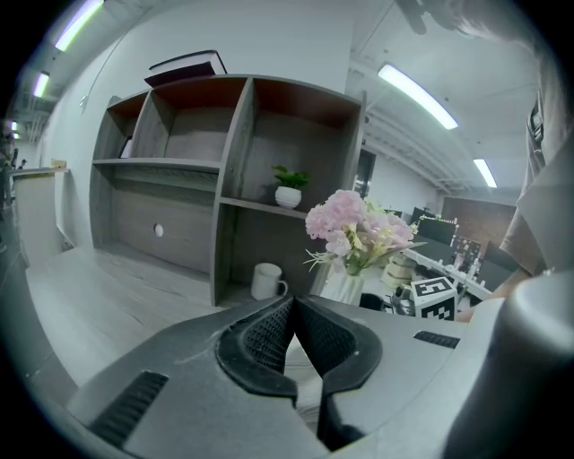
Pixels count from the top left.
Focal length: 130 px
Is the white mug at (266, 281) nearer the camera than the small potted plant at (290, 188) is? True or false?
False.
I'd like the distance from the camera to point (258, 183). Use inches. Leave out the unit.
15
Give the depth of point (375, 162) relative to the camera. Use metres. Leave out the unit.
2.76
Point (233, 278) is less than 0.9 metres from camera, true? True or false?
True.
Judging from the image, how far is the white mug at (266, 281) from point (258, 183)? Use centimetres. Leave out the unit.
28
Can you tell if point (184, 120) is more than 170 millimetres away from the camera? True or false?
True.
